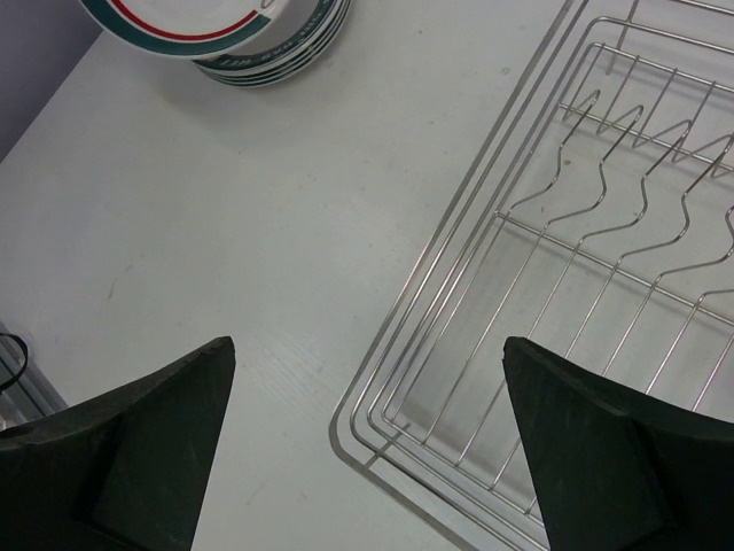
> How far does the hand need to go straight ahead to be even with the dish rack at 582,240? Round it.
It's 19cm.
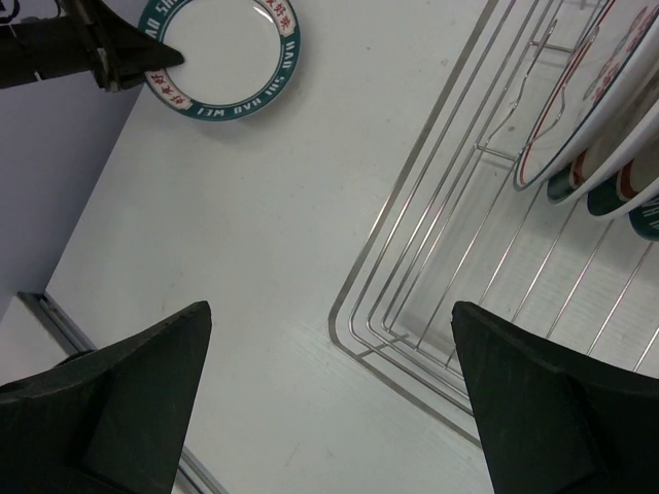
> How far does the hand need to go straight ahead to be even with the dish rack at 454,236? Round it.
It's 19cm.
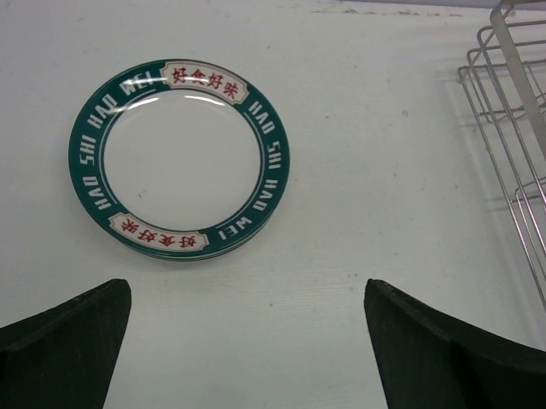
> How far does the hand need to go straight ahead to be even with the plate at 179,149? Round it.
It's 24cm.
